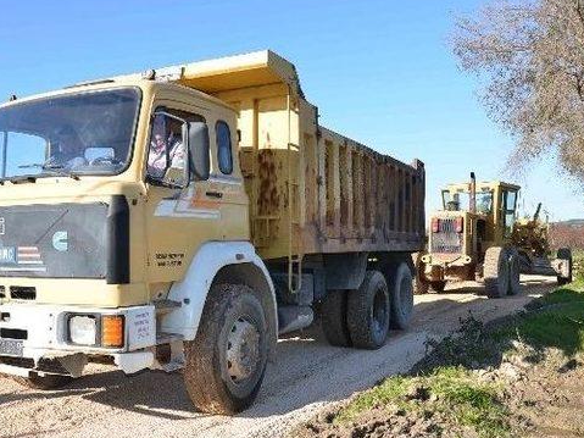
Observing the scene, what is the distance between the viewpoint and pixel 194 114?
18.5 feet

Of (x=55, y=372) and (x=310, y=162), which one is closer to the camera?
(x=55, y=372)

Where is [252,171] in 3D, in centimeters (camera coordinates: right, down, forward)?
(-42, -51, 690)

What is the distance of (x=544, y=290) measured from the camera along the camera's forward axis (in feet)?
57.6

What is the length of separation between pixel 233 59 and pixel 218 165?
1.28 m

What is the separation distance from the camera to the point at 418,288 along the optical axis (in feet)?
53.6

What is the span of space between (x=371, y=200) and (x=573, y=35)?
12072 mm

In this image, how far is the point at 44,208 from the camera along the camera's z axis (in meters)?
4.80

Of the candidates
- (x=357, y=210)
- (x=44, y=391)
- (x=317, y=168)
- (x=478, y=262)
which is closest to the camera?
(x=44, y=391)

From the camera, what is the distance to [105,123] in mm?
5135

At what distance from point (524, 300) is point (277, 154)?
9.98 m

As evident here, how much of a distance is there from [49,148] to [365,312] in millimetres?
4936

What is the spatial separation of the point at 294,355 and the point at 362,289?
1.40 m

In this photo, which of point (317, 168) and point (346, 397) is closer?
point (346, 397)

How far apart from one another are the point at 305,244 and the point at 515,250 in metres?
11.1

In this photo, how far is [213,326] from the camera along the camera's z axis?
5286mm

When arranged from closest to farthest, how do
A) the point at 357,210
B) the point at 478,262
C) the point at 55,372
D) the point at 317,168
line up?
the point at 55,372
the point at 317,168
the point at 357,210
the point at 478,262

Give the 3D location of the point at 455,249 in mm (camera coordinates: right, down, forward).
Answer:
(3976, 743, 15727)

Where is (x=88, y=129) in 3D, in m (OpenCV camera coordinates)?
(-1.66, -0.73, 5.17)

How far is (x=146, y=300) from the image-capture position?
483 cm

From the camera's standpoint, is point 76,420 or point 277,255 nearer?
point 76,420

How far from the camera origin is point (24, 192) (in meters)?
4.95

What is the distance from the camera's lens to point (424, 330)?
34.3ft
